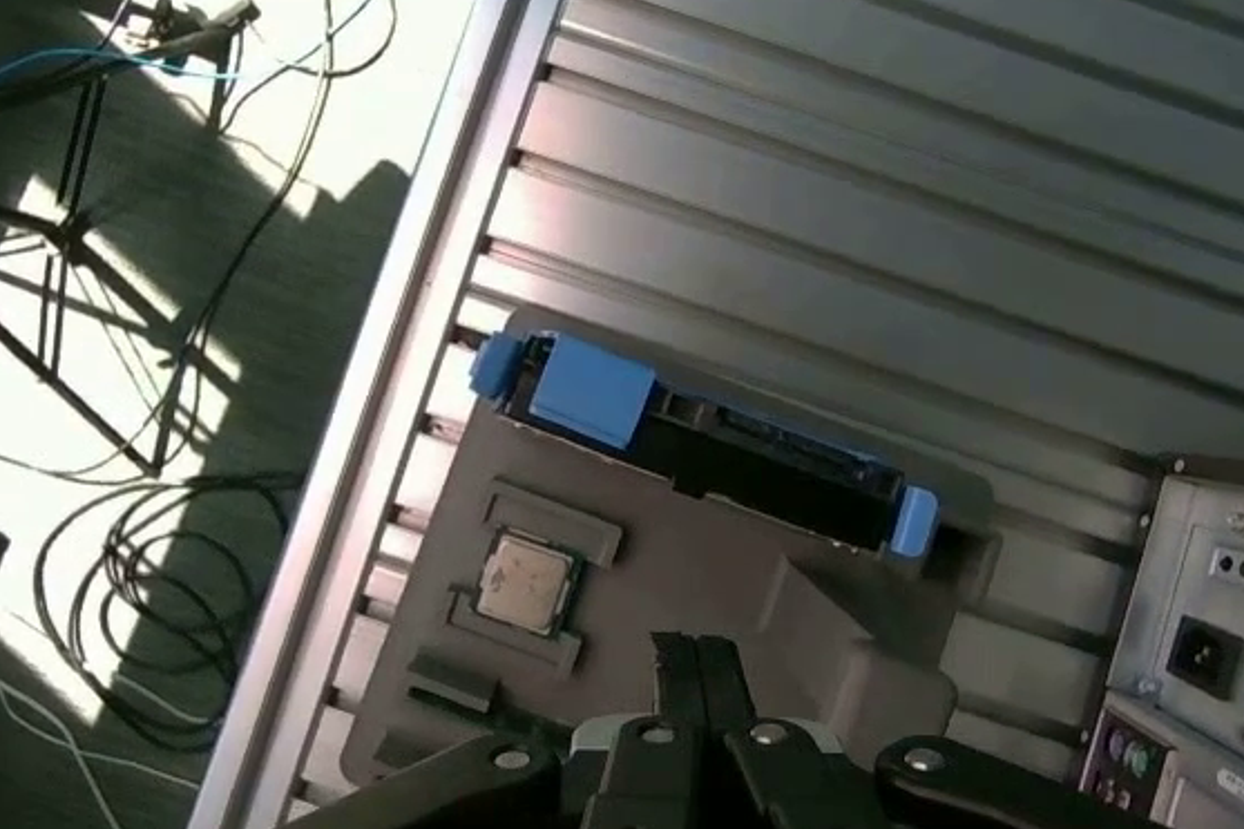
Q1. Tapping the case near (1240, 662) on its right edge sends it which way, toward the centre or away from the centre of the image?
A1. toward the centre

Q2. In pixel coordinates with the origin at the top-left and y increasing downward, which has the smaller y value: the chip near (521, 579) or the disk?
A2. the disk

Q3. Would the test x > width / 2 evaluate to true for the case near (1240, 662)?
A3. yes

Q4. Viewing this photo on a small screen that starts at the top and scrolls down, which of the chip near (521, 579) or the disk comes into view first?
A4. the disk

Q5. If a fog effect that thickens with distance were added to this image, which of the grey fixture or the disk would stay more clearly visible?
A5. the disk

